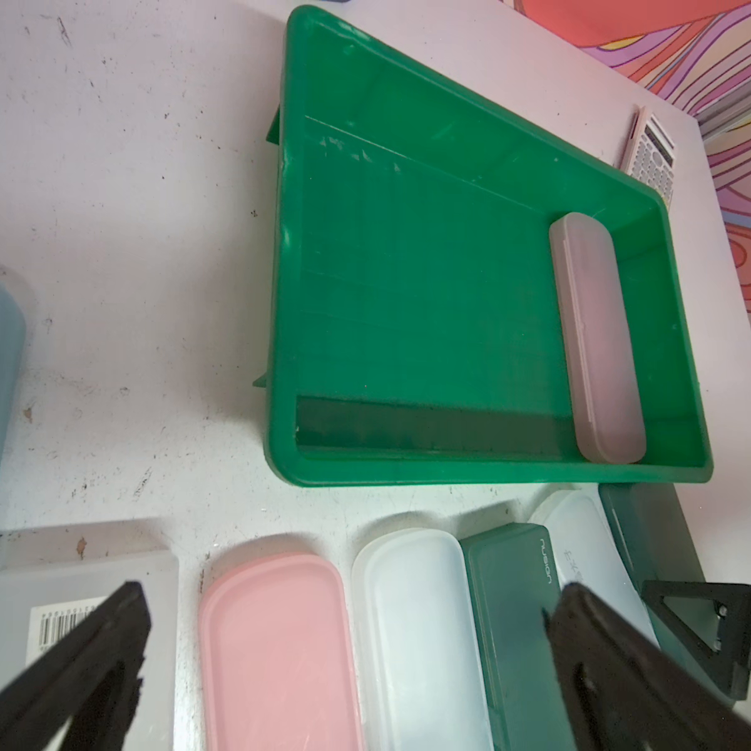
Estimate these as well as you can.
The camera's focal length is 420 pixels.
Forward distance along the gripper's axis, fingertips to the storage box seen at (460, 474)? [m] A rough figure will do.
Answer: 0.11 m along the approach axis.
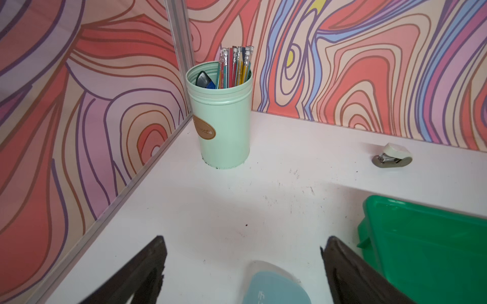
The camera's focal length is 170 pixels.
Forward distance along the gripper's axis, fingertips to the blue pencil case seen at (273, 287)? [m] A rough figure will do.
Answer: 0.05 m along the approach axis.
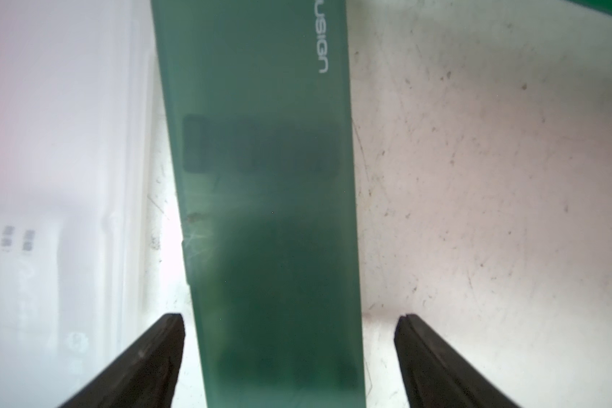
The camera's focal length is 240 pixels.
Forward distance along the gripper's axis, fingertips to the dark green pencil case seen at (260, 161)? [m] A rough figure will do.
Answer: 0.03 m along the approach axis.
